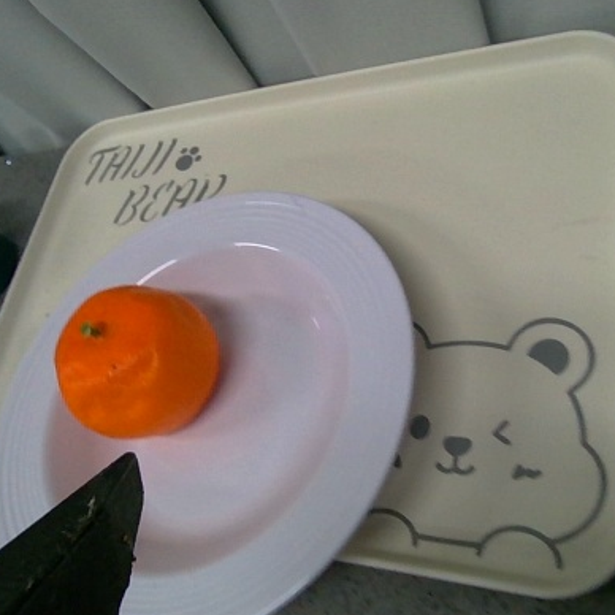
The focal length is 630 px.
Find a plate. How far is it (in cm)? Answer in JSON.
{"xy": [259, 492], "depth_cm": 29.4}
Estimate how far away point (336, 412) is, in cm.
27.8
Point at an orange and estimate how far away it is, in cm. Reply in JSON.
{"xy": [135, 360], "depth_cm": 28.0}
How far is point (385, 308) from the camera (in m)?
0.273
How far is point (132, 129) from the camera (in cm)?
45.2
